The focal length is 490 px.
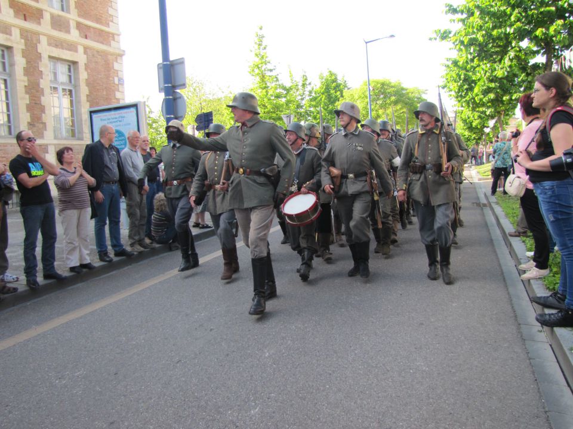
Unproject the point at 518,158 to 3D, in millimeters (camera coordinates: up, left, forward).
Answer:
(469, -1951, 4090)

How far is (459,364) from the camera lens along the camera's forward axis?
11.2ft

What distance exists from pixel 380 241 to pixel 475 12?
30.2ft

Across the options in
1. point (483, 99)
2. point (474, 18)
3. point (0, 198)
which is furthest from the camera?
point (483, 99)

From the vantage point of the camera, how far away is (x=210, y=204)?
642 centimetres

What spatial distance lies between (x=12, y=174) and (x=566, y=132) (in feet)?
19.6

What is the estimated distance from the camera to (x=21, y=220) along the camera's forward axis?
13.2 m

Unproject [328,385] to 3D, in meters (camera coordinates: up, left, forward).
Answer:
(-1.12, -0.28, 3.18)

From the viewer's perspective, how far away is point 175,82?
416 inches

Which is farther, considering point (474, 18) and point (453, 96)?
point (453, 96)

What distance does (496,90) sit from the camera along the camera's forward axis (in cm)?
1427

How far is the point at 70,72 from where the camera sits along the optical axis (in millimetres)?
19500

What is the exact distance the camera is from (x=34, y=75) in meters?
17.6

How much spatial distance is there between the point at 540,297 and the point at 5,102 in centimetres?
1795

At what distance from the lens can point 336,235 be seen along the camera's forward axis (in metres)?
8.52

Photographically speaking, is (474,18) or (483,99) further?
(483,99)

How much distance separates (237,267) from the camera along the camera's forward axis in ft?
21.8

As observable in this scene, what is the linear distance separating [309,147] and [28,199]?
3.75 m

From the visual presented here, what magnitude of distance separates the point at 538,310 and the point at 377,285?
174 cm

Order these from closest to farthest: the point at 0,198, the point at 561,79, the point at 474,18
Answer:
the point at 561,79 → the point at 0,198 → the point at 474,18

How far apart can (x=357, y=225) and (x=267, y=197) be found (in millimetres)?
1416

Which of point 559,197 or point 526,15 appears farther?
point 526,15

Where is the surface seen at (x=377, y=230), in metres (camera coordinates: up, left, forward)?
(-0.26, -1.44, 7.67)
